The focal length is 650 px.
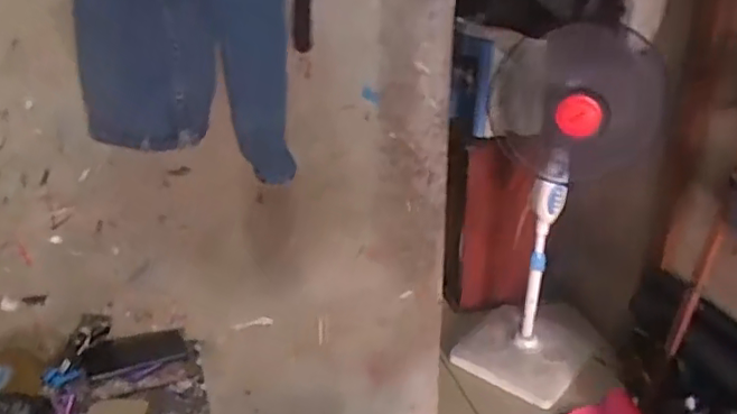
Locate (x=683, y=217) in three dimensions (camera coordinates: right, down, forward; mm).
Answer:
(892, 28, 1820)

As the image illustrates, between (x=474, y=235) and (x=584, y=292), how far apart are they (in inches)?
14.48

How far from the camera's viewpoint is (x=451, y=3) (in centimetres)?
109.2

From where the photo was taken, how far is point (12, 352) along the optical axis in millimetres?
1127

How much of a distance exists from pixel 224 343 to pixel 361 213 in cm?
35.7

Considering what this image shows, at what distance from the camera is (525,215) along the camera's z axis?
173.4 centimetres

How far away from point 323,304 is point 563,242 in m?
0.84

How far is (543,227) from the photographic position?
177.7 centimetres

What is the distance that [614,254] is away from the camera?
1868 mm

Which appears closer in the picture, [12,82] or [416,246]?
[12,82]

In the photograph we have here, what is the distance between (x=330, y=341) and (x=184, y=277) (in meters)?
0.33

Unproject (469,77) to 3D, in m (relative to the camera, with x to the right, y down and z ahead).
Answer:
(0.285, -0.361, 1.836)

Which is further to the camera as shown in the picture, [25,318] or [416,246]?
[416,246]

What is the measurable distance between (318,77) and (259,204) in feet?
0.80

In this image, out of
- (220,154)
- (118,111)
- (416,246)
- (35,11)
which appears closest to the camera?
(118,111)

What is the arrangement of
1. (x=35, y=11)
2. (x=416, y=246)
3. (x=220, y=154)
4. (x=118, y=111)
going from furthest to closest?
(x=416, y=246) → (x=220, y=154) → (x=35, y=11) → (x=118, y=111)

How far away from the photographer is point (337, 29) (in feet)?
3.36

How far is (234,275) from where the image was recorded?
3.926 ft

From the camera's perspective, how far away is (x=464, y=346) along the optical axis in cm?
190.7

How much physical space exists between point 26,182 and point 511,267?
1471 millimetres

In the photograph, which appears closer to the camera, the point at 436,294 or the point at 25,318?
the point at 25,318

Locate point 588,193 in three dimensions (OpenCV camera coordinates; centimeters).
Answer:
(58.0, -3.5, 170.7)

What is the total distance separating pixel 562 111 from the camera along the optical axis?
1482 mm
